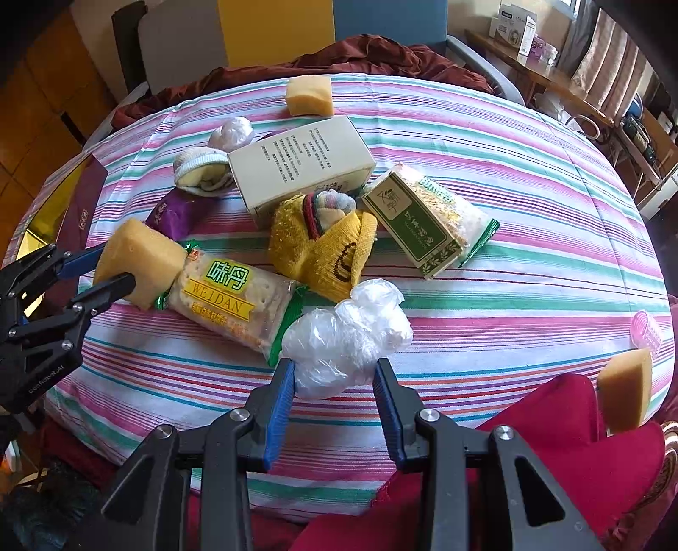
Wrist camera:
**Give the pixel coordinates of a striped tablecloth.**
(530, 297)

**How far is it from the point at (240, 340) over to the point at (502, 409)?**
about 18.3 centimeters

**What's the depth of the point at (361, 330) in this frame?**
about 11.4 centimeters

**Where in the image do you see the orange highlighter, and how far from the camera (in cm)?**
no orange highlighter visible

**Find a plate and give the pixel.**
not visible

